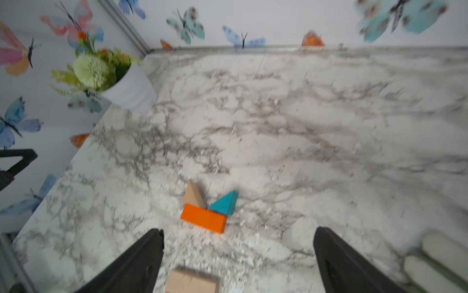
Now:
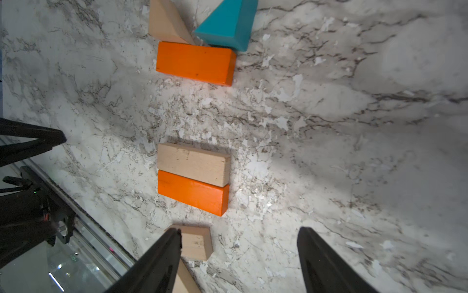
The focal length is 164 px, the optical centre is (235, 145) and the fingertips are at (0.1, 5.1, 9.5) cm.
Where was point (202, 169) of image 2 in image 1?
out of view
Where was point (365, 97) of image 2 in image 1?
[288, 250]
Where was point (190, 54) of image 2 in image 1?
[202, 214]
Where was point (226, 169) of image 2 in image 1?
out of view
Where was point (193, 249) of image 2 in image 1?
out of view
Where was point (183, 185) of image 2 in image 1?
out of view
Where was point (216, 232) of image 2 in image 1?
out of view
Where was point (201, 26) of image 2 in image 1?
[212, 204]
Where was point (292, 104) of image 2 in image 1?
[255, 249]
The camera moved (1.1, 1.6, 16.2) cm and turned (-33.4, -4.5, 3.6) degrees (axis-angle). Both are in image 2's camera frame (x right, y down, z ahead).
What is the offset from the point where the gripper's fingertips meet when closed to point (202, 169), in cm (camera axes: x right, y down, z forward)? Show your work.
Match in image 1: out of view, so can't triangulate
Depth ≈ 17.0 cm
Right of the camera ≈ -3.4 cm
Down from the camera ≈ 2.3 cm
Offset = (right, down, depth) − fingertips = (-3.4, 2.3, 17.0) − (0.1, 5.1, 9.5) = (-3.5, -2.8, 7.5) cm
Between the fingers? no
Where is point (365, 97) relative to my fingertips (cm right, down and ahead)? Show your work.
Match in image 1: (288, 250)
Lens distortion: small
Corrected for the turn = (288, 250) rotated by (33.4, 4.5, -3.6) degrees = (296, 141)
Parallax in x = 296 − 365 = -69 px
Pixels from centre = 296 − 235 = 61 px
Depth = (focal length × move right − pixels from centre × move ahead) ÷ parallax = (164 × 1.1 − 61 × 16.2) ÷ (-69) = (180.4 − 988.2) ÷ (-69) = -807.8 ÷ (-69) = 11.7 cm
Right of the camera ≈ 9.3 cm
Down from the camera ≈ -3.2 cm
Offset = (right, down, depth) − fingertips = (9.3, -3.2, 11.7) − (0.1, 5.1, 9.5) = (9.2, -8.3, 2.2) cm
Between the fingers? no
